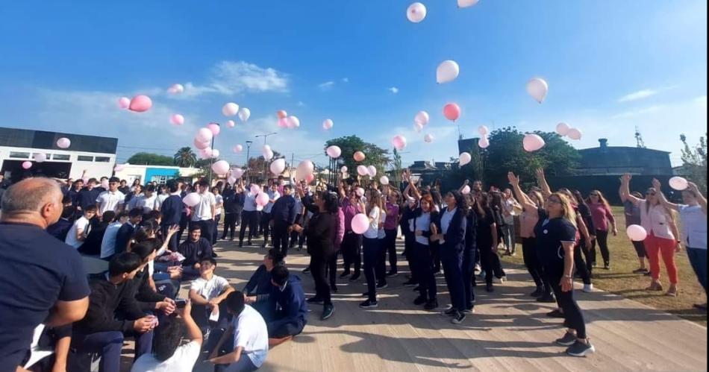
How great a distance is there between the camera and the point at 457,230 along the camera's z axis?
3871 millimetres

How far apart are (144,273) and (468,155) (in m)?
7.66

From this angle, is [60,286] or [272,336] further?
[272,336]

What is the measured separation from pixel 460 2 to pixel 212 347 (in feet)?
19.1

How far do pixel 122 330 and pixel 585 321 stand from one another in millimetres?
5245

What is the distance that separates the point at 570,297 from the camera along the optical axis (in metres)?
3.06

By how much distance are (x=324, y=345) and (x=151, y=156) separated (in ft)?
252

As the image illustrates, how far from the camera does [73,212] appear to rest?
641cm

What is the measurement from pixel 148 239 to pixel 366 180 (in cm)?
1734

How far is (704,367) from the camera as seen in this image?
2.78 meters

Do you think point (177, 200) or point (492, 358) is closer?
point (492, 358)

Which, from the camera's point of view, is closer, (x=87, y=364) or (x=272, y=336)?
(x=87, y=364)

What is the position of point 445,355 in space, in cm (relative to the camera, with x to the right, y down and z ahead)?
(96, 179, 307)

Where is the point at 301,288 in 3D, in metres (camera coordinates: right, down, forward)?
(-0.64, 1.23, 3.53)

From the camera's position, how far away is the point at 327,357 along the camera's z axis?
3035 mm

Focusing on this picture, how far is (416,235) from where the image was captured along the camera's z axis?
4410 mm

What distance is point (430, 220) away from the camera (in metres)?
4.41

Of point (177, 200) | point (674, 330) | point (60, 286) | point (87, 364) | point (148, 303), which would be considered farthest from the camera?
point (177, 200)

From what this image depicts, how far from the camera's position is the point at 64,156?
3209 centimetres

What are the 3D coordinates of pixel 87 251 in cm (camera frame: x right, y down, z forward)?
(-385, 95, 422)

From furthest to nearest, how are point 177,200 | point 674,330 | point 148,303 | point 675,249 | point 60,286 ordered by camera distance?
point 177,200 > point 675,249 > point 674,330 > point 148,303 > point 60,286

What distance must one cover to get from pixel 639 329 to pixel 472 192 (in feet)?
9.89

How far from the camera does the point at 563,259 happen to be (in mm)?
3156
